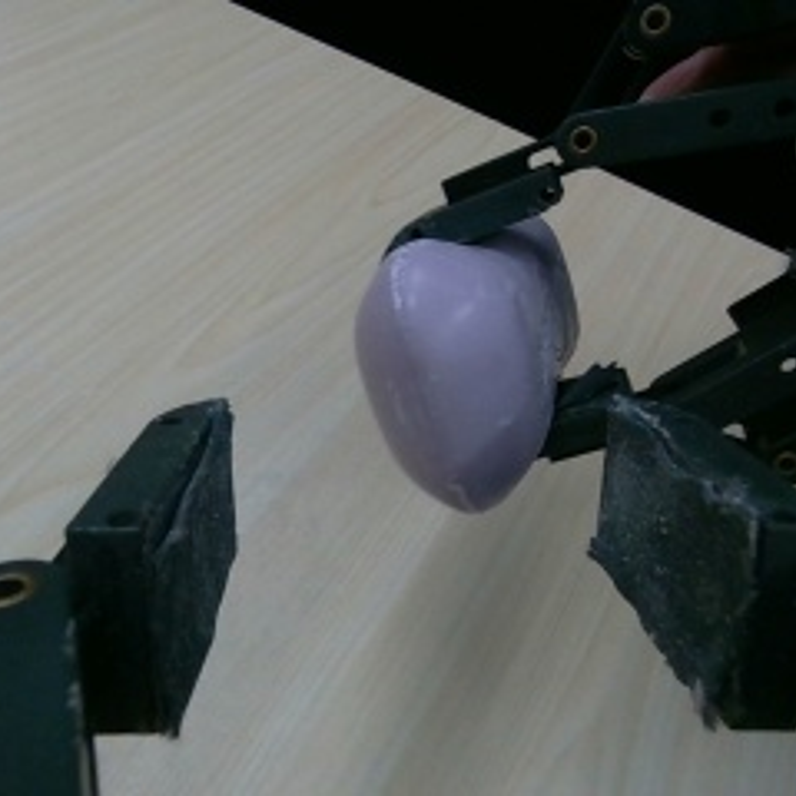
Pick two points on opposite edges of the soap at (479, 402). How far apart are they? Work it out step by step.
Actual size ≈ 5.1 cm
Edge pixels: (449, 239), (499, 503)
Size in the image = √((499 − 449)² + (503 − 239)²) = 269 px
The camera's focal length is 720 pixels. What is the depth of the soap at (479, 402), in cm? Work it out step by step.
Depth = focal length × actual size ÷ size in the image = 720 × 5.1 ÷ 269 = 13.7 cm
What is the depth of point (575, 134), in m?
0.138
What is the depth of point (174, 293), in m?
0.317
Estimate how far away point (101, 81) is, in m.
0.420
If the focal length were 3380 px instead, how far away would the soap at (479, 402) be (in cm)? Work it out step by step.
Depth = focal length × actual size ÷ size in the image = 3380 × 5.1 ÷ 269 = 64.1 cm
